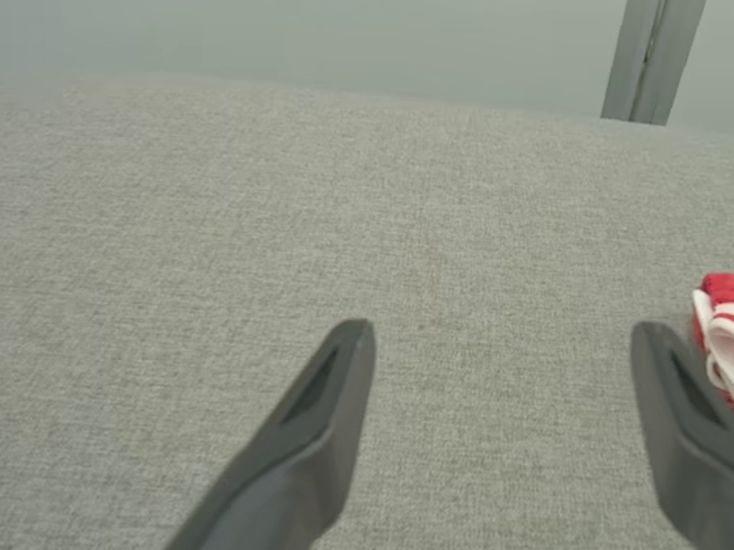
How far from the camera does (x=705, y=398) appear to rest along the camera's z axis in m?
0.079

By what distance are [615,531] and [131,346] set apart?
155 millimetres

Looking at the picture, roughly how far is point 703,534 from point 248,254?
201 mm

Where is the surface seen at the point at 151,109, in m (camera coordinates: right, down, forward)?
(-0.108, -0.086, 0.359)

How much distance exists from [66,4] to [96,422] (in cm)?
58.5

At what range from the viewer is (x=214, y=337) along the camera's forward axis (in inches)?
8.49

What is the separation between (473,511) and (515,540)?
0.013 metres

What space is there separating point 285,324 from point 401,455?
0.064 meters

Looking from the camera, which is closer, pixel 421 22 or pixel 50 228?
pixel 50 228

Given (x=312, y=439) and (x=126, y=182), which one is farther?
(x=126, y=182)

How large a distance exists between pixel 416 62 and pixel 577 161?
14.42 inches

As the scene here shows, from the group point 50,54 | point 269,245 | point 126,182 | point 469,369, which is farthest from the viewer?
point 50,54

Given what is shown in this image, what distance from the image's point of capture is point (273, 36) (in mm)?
649

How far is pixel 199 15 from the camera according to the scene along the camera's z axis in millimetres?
647

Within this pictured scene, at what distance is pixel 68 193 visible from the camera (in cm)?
28.6

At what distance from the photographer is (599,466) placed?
17.2 centimetres

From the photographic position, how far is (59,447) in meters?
0.186

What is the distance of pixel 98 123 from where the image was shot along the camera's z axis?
343 millimetres

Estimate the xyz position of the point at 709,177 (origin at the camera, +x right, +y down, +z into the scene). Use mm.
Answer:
(175, -51, 305)

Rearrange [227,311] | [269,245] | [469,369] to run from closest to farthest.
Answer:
[469,369] → [227,311] → [269,245]

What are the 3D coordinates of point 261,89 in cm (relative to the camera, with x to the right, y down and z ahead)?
(-5.8, -10.7, 39.1)

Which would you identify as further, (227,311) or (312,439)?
(227,311)

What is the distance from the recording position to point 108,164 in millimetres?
307
